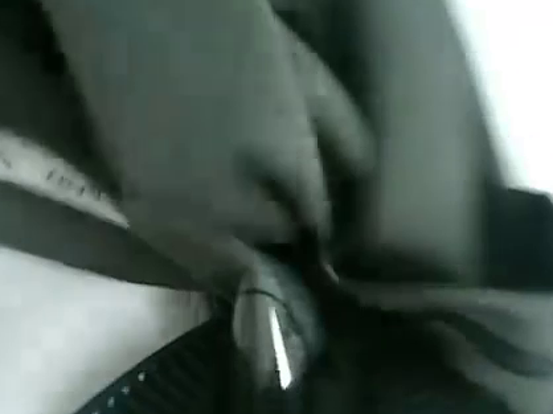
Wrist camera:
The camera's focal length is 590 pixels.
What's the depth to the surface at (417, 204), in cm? 12cm from the camera.
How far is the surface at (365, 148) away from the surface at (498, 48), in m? About 0.06m apart.
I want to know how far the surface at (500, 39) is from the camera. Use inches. Roughly 6in.
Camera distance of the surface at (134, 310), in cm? Roughly 14cm from the viewpoint.
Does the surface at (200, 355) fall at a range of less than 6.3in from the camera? Yep
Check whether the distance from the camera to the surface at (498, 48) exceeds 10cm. Yep
